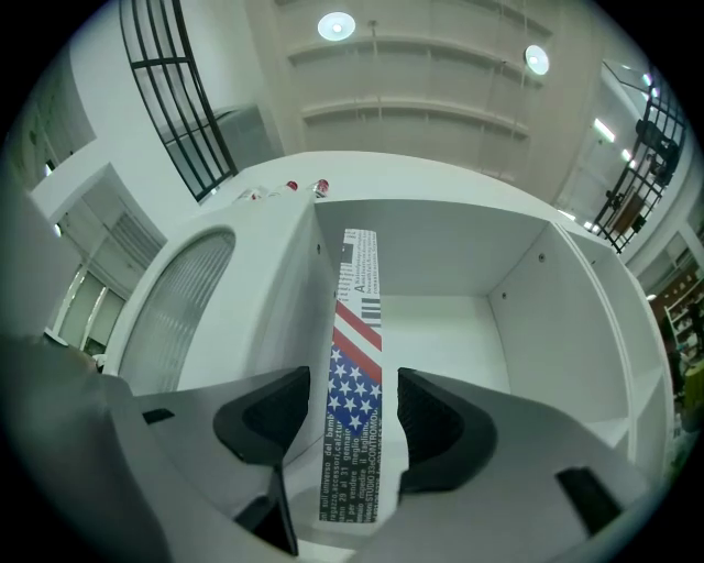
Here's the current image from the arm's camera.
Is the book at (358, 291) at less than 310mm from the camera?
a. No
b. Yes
b. Yes
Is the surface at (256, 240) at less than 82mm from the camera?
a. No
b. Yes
a. No
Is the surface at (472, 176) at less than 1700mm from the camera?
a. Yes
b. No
a. Yes
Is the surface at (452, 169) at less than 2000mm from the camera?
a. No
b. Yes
b. Yes
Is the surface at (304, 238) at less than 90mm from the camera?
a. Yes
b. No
b. No
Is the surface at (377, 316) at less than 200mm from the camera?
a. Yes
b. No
a. Yes
